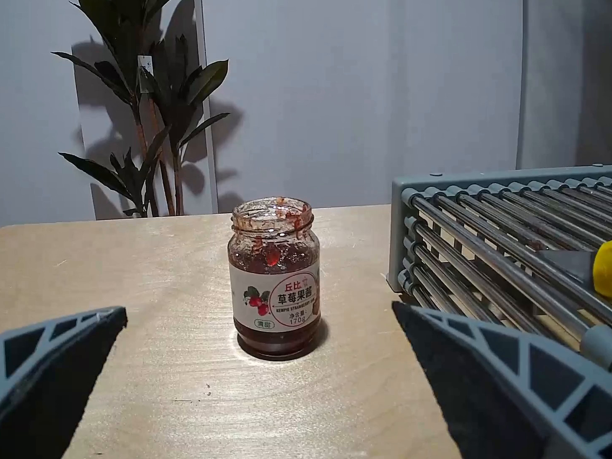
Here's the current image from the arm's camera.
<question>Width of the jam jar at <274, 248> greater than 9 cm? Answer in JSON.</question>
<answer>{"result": false}</answer>
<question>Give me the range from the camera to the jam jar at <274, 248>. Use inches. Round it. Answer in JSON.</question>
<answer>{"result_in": 9}</answer>
